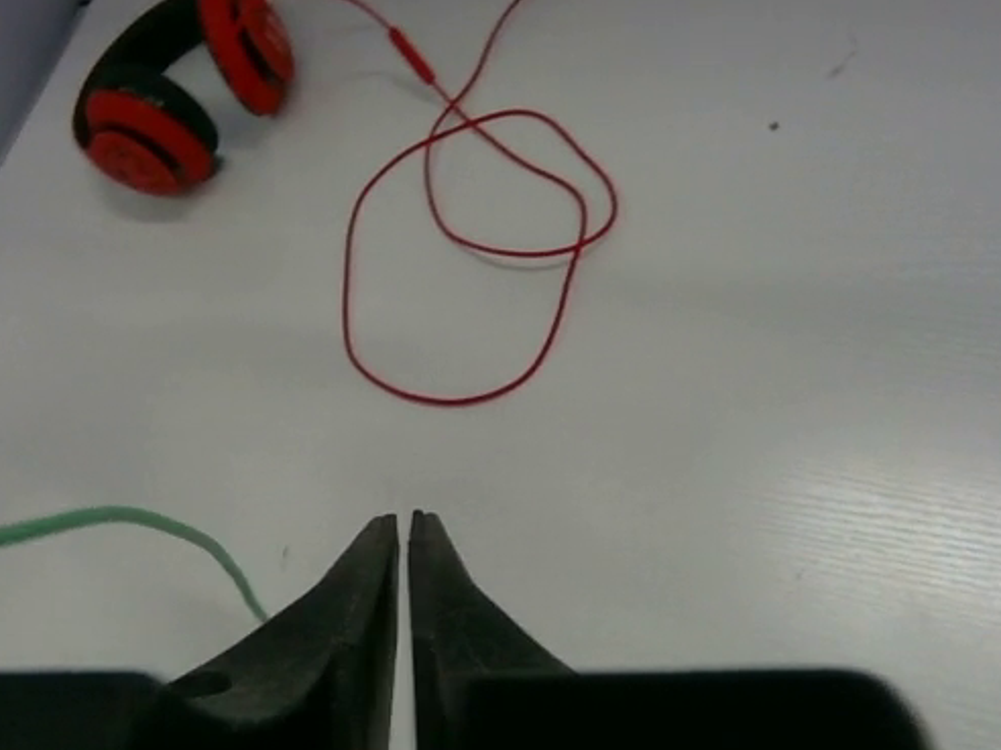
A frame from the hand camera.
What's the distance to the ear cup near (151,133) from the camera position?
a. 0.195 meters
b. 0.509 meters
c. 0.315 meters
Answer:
b
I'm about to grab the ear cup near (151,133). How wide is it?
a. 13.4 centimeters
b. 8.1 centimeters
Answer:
b
